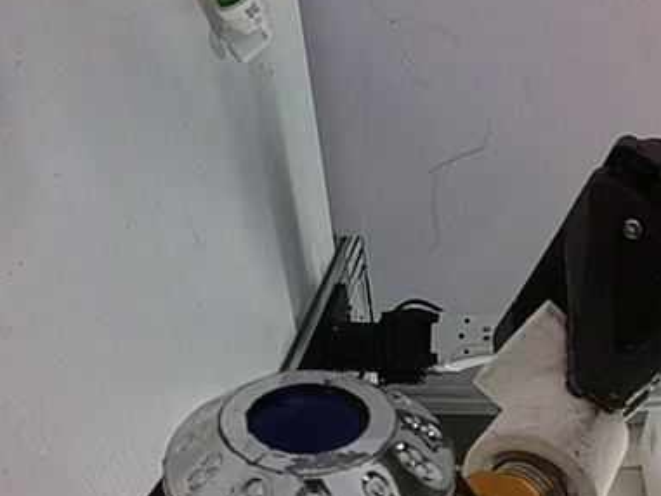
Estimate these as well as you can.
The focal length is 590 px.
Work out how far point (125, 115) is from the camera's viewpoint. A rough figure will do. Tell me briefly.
Measured from the camera, point (125, 115) is 349 mm away.
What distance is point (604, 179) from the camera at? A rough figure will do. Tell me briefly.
From where the picture was taken, point (604, 179) is about 183 mm away.
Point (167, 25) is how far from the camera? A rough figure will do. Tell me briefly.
Point (167, 25) appears at a camera distance of 392 mm.
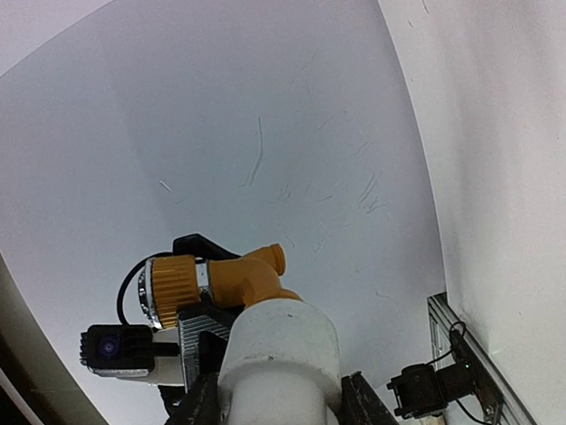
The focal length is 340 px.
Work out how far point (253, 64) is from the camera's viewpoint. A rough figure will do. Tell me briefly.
Measured from the camera, point (253, 64) is 525 mm away.
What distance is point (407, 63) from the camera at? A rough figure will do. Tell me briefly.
From where the picture was taken, point (407, 63) is about 470 mm away.
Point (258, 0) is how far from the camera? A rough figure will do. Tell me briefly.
Point (258, 0) appears at a camera distance of 493 mm.
